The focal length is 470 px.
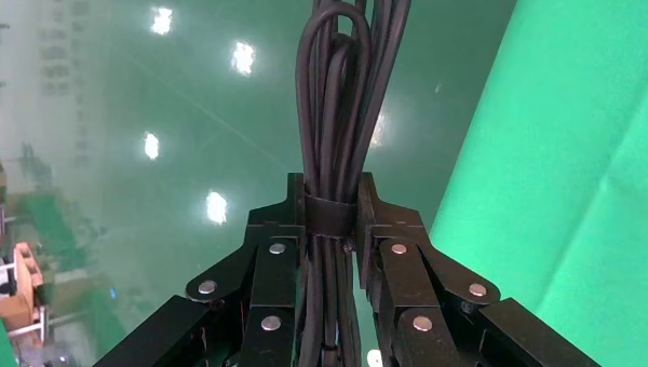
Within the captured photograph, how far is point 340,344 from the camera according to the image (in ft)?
0.505

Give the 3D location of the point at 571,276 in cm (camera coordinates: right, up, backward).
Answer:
(20.2, -7.6, -39.1)

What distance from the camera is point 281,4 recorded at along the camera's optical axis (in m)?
0.571

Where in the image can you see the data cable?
(347, 79)

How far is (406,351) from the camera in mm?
89

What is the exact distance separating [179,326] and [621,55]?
14.37 inches

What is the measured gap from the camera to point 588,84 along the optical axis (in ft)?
1.177

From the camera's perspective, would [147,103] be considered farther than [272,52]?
Yes

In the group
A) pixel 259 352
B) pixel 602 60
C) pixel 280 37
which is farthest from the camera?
pixel 280 37

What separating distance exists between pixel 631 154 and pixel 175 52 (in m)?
0.664

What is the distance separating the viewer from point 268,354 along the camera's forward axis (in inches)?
3.43

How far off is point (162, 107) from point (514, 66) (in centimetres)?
63.5

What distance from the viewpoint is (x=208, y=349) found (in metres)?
0.102

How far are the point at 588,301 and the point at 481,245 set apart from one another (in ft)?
0.310

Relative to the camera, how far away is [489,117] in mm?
413

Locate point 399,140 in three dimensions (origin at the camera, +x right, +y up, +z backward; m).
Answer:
(0.075, 0.043, -0.481)

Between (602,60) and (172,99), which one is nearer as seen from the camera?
(602,60)

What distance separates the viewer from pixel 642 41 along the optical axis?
1.087 ft
